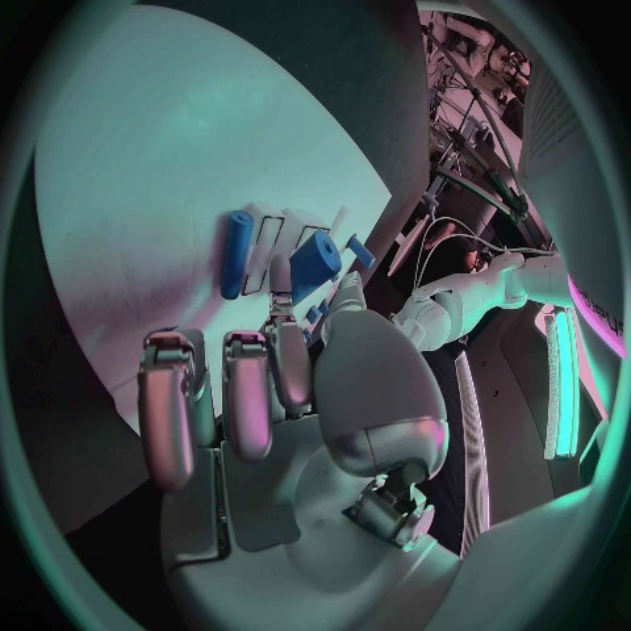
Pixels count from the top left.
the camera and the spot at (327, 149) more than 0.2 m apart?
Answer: no
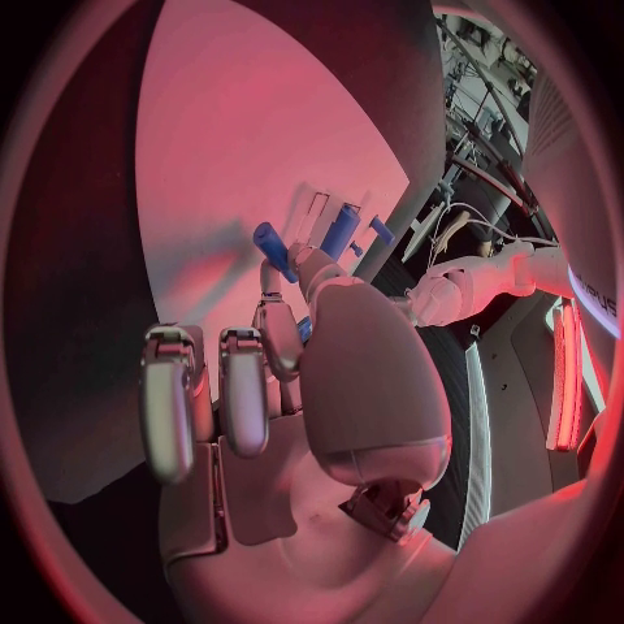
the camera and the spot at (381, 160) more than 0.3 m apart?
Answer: no
